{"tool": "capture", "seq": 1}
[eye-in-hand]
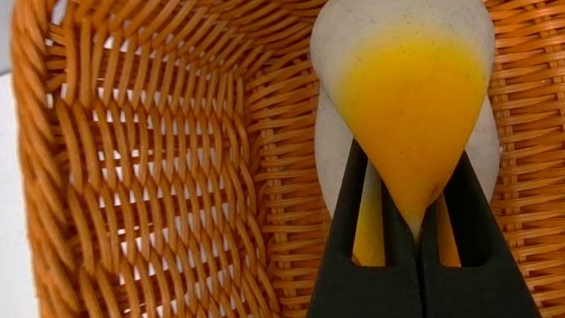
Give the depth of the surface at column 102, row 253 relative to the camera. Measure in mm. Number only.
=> 171
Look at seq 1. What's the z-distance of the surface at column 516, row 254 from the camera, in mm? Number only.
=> 174
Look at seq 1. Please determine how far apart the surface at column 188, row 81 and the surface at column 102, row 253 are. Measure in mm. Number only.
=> 69
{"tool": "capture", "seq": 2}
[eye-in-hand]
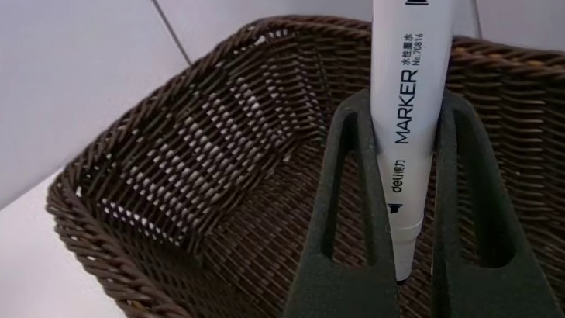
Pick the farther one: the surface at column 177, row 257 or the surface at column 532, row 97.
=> surface at column 177, row 257
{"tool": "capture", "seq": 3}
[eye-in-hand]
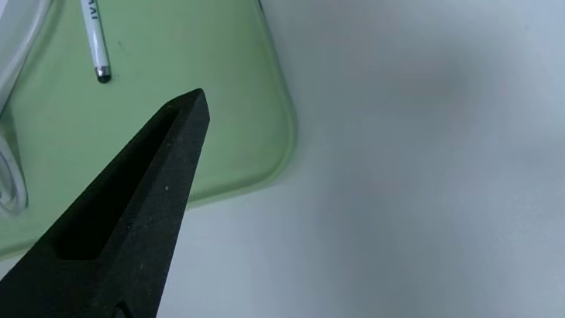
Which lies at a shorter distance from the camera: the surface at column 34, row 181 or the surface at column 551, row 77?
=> surface at column 551, row 77
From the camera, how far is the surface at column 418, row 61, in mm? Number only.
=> 260
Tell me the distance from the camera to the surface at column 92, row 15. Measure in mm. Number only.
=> 344
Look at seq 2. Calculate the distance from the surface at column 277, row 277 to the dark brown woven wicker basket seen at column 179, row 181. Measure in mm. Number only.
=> 96
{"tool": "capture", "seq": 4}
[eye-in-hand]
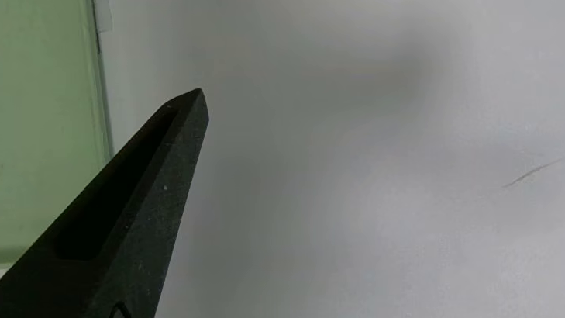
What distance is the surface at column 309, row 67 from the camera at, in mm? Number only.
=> 240
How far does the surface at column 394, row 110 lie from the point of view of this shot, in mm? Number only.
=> 234
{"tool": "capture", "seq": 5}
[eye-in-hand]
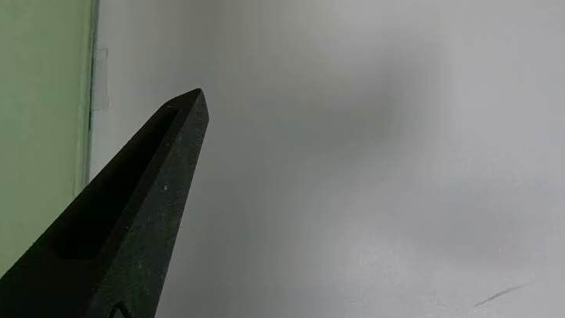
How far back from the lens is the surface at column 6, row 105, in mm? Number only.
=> 264
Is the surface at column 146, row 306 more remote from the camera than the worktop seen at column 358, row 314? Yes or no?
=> No
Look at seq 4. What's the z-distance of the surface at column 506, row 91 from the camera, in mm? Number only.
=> 223
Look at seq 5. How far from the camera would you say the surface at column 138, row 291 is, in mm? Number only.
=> 86
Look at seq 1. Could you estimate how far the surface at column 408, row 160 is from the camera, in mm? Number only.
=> 88
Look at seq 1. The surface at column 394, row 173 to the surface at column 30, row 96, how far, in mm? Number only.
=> 126
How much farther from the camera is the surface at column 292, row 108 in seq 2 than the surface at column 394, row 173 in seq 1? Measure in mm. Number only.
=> 296
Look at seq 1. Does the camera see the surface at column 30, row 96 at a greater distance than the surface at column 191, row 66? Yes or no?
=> No
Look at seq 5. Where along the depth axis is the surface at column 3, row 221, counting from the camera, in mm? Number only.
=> 263
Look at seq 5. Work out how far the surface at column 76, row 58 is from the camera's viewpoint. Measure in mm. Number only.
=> 262
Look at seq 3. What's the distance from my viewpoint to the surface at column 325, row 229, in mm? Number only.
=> 301
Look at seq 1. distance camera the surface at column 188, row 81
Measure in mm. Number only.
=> 199
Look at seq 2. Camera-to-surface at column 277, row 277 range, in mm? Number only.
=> 312
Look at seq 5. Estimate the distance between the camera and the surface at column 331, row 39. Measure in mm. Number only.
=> 250
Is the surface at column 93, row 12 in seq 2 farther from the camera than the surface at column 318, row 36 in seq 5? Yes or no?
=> Yes
